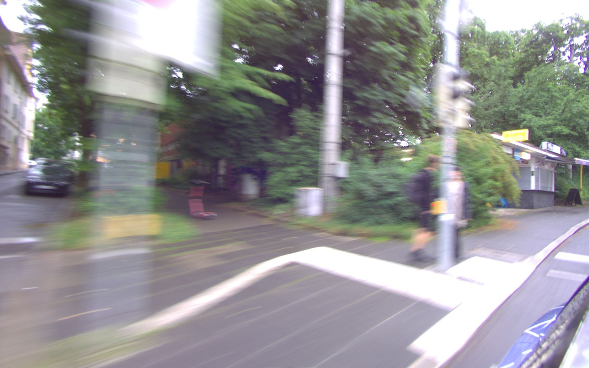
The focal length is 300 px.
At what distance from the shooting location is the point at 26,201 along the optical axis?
1219 centimetres

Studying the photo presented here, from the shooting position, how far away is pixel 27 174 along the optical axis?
14357 millimetres

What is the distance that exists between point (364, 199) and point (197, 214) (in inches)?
216

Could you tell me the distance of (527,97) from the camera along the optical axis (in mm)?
22424

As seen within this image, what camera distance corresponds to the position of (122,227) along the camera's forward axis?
6780mm

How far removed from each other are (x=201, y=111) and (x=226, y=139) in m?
3.54

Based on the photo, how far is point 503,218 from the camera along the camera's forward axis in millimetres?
11127

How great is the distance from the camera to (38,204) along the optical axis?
11735 mm

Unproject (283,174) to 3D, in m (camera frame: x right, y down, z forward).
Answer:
(-0.26, -0.21, 11.70)

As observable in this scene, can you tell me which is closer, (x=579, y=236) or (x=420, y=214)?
(x=420, y=214)

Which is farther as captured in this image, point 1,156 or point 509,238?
point 1,156

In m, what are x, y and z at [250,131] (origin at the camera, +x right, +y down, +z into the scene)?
(-1.79, -2.11, 13.50)

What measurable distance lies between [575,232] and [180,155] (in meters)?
14.2

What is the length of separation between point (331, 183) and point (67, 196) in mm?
13725

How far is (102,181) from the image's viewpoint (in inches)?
332

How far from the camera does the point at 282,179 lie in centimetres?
1224

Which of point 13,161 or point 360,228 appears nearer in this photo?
point 360,228

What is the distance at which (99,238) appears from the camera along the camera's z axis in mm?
6340

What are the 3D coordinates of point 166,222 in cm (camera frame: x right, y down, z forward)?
(-311, 101, 764)

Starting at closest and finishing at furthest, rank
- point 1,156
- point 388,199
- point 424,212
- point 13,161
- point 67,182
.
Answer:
1. point 424,212
2. point 388,199
3. point 67,182
4. point 1,156
5. point 13,161

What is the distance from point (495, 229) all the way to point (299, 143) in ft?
24.6

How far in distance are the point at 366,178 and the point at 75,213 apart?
904 cm

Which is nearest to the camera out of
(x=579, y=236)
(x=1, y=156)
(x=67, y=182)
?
(x=579, y=236)
